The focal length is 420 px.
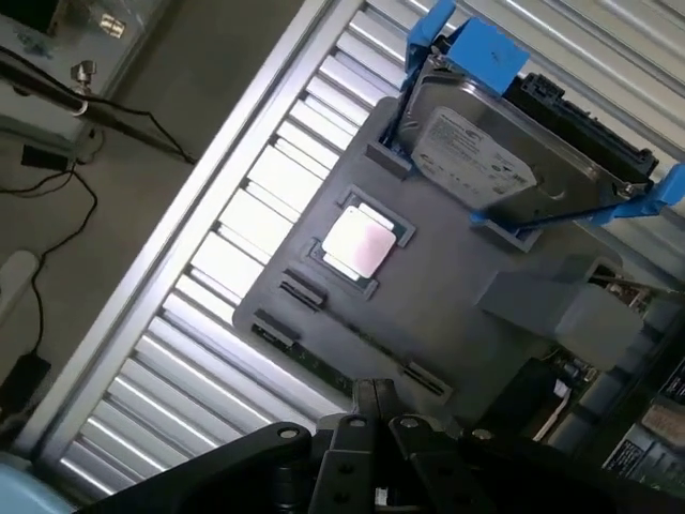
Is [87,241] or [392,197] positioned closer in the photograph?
[392,197]

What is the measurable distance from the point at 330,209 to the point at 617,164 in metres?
0.189

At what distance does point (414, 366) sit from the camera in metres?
0.296

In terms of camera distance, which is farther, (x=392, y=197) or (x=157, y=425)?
(x=157, y=425)

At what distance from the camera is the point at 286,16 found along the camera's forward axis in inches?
44.38

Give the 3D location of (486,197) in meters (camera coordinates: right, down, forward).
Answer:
(0.089, -0.040, 0.258)

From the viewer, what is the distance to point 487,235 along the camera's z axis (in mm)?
296

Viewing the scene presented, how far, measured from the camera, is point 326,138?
0.318m

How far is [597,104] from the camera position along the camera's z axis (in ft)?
1.028

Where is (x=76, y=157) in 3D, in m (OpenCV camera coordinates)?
(-0.727, -0.285, 1.143)

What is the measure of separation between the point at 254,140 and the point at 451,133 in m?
0.167

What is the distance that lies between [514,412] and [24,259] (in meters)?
1.371

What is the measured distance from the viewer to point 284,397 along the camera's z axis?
1.074 ft

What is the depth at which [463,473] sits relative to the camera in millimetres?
81

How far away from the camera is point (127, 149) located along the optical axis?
46.06 inches

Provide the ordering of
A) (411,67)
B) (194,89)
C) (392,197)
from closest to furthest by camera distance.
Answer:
(411,67) → (392,197) → (194,89)

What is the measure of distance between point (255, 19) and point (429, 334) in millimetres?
1125
